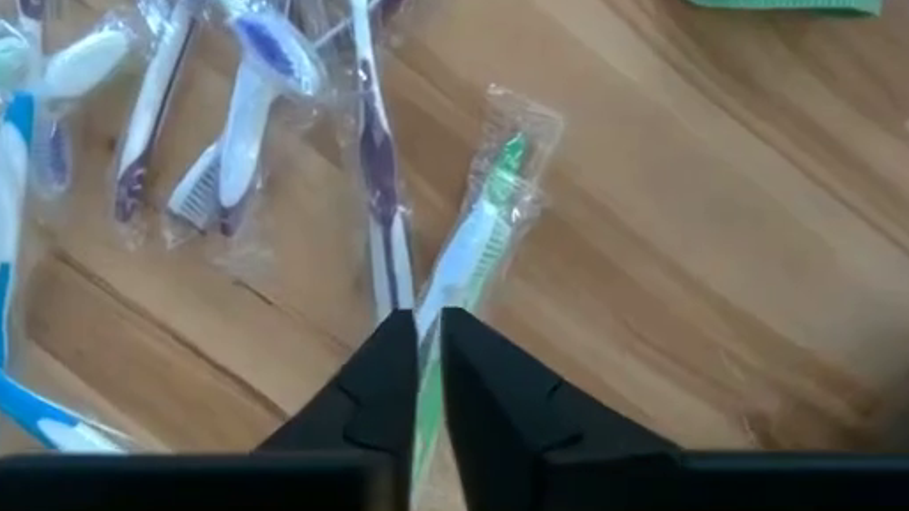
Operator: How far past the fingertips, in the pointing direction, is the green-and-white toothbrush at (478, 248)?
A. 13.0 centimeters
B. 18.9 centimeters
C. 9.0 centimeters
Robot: C. 9.0 centimeters
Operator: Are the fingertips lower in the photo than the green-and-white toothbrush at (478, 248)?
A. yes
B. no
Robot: A. yes
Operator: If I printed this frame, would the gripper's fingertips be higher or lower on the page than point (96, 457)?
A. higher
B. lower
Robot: A. higher
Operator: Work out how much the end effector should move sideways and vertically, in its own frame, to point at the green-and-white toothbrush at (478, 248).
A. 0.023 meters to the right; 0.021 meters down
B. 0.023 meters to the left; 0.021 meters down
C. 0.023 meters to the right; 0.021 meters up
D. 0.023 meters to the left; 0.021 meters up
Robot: A. 0.023 meters to the right; 0.021 meters down
